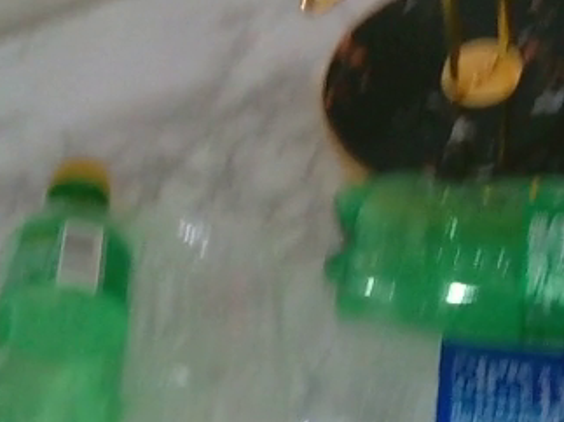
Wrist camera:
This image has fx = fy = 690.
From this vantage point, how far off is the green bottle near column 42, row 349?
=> 26.7 cm
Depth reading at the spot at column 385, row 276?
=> 25.0 cm
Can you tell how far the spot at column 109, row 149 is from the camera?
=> 39.0 cm
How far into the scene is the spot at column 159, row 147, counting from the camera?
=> 38.1 cm
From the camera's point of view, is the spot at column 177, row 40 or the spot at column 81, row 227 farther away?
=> The spot at column 177, row 40
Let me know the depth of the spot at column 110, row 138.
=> 39.5 cm
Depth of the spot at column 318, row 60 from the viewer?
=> 38.6 cm
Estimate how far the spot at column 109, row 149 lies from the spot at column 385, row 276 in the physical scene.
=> 20.4 cm
